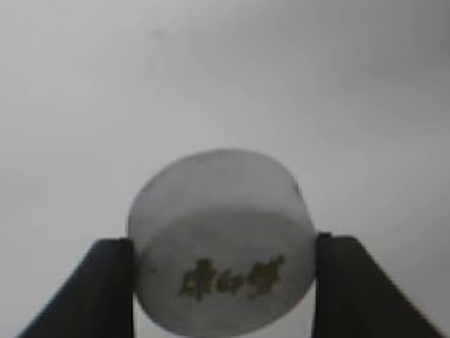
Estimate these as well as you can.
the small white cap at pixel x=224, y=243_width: 26 mm
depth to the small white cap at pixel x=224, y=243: 107 mm
